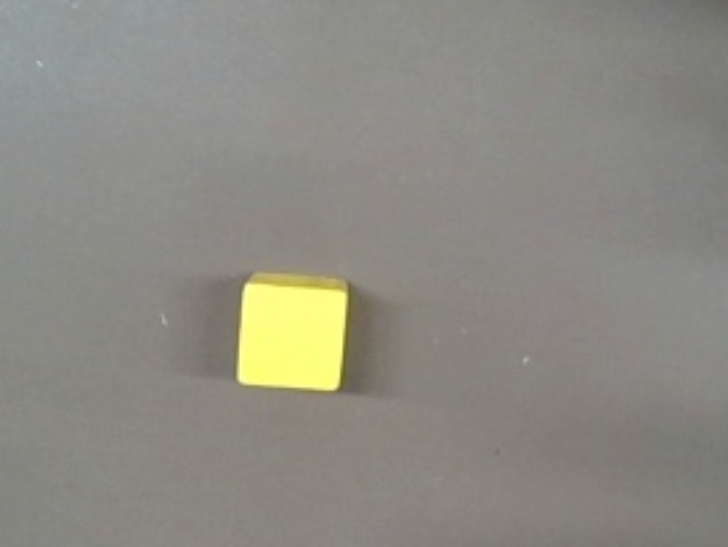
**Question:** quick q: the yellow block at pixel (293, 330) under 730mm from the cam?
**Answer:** Yep.

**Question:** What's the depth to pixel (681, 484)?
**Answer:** 551mm.

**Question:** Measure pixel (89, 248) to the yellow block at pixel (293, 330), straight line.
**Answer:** 127mm.

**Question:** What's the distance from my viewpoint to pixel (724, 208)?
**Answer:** 533mm.

